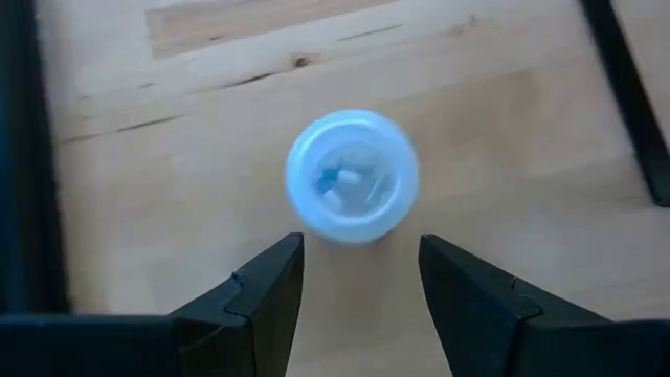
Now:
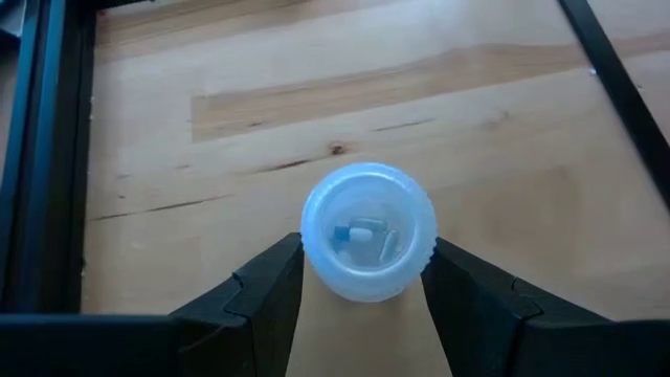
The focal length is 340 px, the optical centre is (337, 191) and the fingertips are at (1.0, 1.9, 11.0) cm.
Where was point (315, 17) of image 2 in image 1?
out of view
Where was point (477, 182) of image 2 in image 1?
[442, 90]
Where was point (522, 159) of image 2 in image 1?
[488, 66]
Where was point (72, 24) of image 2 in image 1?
out of view
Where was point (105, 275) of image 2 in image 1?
[80, 198]
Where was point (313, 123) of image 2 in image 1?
[275, 34]
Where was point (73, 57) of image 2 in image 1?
out of view
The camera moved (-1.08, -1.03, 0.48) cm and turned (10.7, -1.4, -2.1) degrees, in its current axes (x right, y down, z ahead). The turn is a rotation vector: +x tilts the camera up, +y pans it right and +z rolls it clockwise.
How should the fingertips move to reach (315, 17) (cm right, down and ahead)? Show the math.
In image 1: out of view, so can't triangulate
Depth ≈ 18.0 cm
Right of the camera = (x - centre x) · depth / focal length = (315 - 337) · 18.0 / 340 = -1.2 cm
Down from the camera = (y - centre y) · depth / focal length = (17 - 191) · 18.0 / 340 = -9.2 cm
Offset = (right, down, depth) - fingertips = (-1.2, -9.2, 18.0) - (1.0, 1.9, 11.0) = (-2.2, -11.1, 7.0) cm
Between the fingers? no
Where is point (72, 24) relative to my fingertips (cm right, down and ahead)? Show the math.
In image 1: out of view, so can't triangulate
Depth ≈ 17.7 cm
Right of the camera ≈ -14.0 cm
Down from the camera ≈ -8.8 cm
Offset = (right, down, depth) - fingertips = (-14.0, -8.8, 17.7) - (1.0, 1.9, 11.0) = (-15.0, -10.7, 6.7) cm
Between the fingers? no
